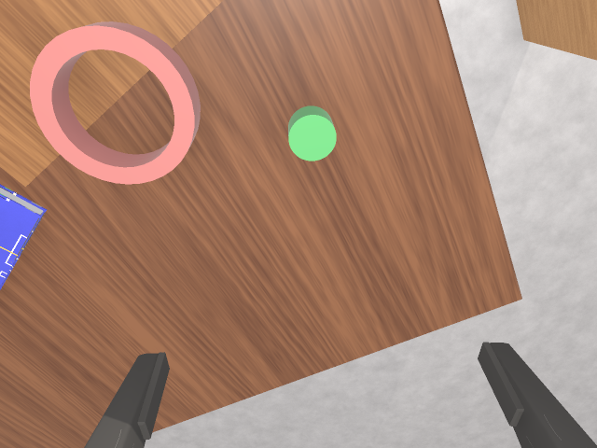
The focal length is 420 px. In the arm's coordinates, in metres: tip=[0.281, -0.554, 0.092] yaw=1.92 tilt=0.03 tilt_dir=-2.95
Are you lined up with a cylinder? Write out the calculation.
Cylinder: at (312, 133)
Going straight down, the gripper lands at: (300, 143)
Gap right in the image ≈ 0.008 m
Gap up in the image ≈ 0.007 m
Image right, in the arm's axes = (cos(yaw), sin(yaw)) = (cos(1.92), sin(1.92)) = (-0.342, 0.940)
Image up, in the arm's axes = (-sin(yaw), cos(yaw)) = (-0.940, -0.342)
Move = gap right × image right + gap up × image up = 0.008 × (-0.342, 0.940) + 0.007 × (-0.940, -0.342) = (-0.009, 0.005) m
New position = tip + move = (0.281, -0.554) + (-0.009, 0.005) = (0.272, -0.549) m
Length of the move = √((-0.009)² + 0.005²) = 0.010 m
Lined up (within 0.02 m)? 0.010 < 0.02, so yes
